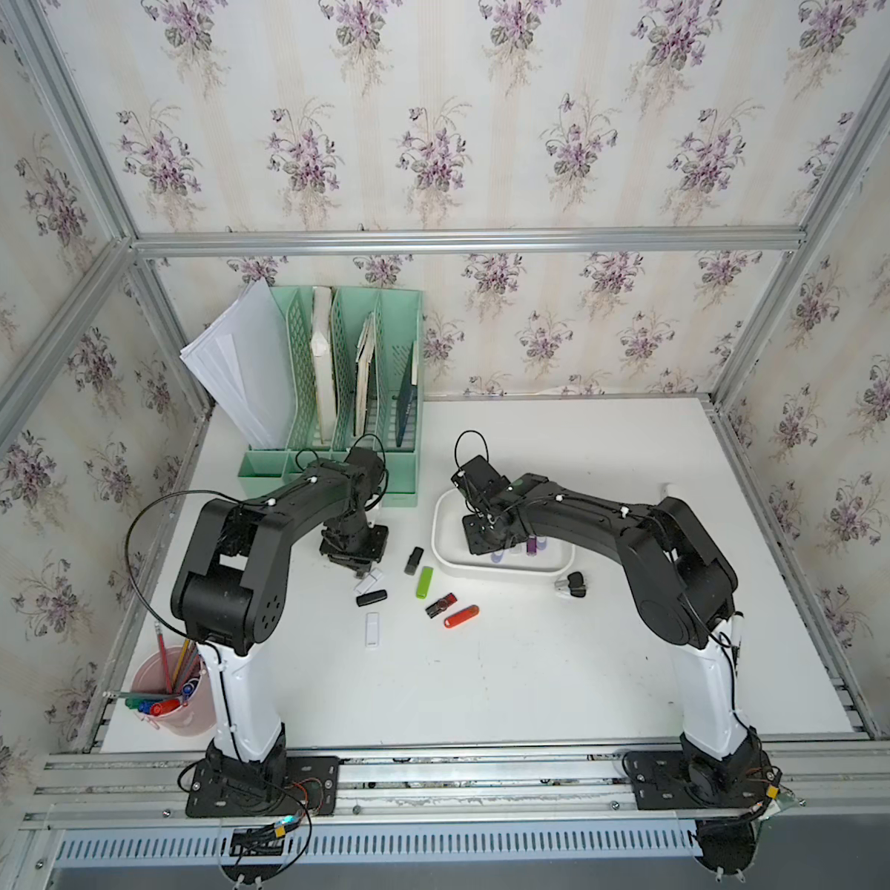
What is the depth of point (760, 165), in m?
0.91
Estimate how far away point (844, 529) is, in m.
0.92
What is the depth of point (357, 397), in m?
1.07
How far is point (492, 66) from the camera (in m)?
0.80
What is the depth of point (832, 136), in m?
0.86
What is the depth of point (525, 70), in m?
0.80
